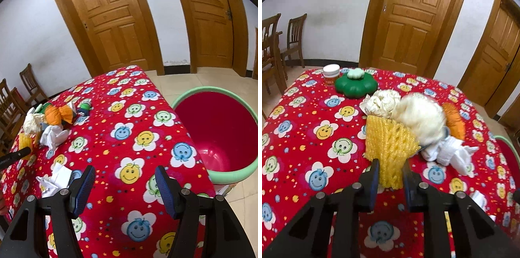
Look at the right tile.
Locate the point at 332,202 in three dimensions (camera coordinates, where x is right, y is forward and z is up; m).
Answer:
(-0.038, 0.061, -0.047)

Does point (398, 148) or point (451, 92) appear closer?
point (398, 148)

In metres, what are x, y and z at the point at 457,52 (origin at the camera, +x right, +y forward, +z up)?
(0.776, 1.072, 0.900)

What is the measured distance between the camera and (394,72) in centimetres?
34.8

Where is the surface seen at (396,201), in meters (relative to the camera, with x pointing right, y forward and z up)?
(0.007, 0.126, -0.086)

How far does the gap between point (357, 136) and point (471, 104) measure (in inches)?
15.04

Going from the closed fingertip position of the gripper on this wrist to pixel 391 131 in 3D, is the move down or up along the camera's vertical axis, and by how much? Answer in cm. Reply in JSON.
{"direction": "up", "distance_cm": 3.5}

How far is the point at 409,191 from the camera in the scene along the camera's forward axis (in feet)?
0.24

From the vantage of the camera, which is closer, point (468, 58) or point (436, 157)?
point (436, 157)

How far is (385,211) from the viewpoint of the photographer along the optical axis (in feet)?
0.38

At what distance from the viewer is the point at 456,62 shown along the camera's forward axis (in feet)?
3.85

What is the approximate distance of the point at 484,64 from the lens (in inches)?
47.82

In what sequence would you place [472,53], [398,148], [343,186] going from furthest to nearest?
[472,53]
[343,186]
[398,148]

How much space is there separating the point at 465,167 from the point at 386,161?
0.372 feet

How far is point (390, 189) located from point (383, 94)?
0.13 meters

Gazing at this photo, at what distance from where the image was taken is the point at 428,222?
0.153 feet

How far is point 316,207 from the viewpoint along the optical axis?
5.0cm

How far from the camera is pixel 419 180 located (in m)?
0.08

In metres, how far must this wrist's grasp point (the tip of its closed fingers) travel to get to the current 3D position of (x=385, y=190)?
0.04

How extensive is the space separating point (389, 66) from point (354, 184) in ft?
5.83

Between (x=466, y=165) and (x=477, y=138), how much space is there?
0.464 ft

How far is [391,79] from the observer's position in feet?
1.02

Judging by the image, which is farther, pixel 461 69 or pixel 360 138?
pixel 461 69

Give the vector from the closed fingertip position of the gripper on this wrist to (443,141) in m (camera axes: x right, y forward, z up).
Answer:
(0.068, 0.022, 0.021)

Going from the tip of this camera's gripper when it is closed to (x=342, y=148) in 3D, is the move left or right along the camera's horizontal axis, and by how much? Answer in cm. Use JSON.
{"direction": "left", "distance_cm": 6.7}

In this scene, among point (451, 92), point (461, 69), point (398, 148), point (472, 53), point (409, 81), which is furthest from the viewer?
point (461, 69)

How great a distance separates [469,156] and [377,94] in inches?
6.29
